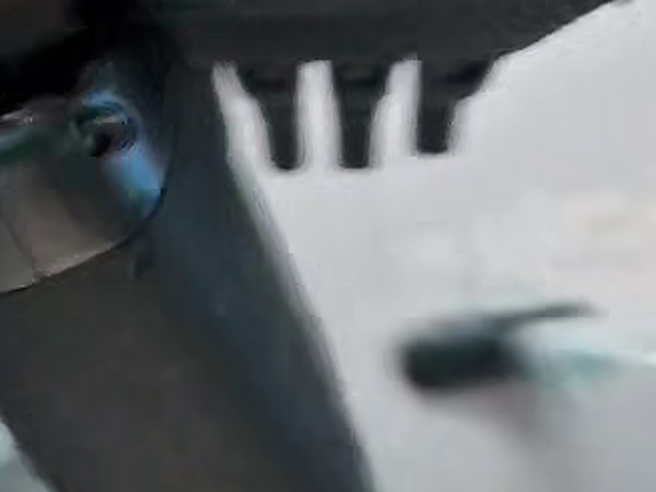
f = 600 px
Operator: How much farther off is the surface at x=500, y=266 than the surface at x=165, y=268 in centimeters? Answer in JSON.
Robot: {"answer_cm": 52.5}
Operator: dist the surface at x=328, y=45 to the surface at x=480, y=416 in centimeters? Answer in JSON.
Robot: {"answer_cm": 54.6}
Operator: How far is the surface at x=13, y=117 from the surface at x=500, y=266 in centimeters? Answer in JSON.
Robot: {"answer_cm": 56.1}
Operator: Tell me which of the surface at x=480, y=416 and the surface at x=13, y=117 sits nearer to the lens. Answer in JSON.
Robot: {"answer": "surface at x=13, y=117"}
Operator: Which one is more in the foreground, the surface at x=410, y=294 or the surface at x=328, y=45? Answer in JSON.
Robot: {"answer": "surface at x=328, y=45"}
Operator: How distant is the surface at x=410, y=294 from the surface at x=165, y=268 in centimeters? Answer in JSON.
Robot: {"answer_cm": 54.8}
